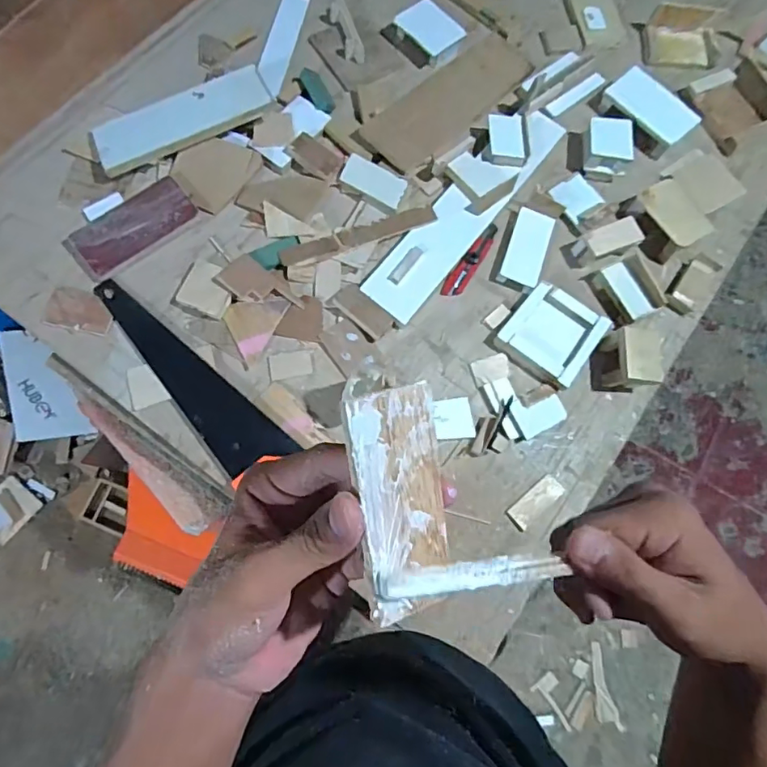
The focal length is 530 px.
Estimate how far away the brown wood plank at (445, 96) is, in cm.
98.2
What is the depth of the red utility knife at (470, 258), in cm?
91.0
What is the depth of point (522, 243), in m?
0.895
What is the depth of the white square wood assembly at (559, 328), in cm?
85.9
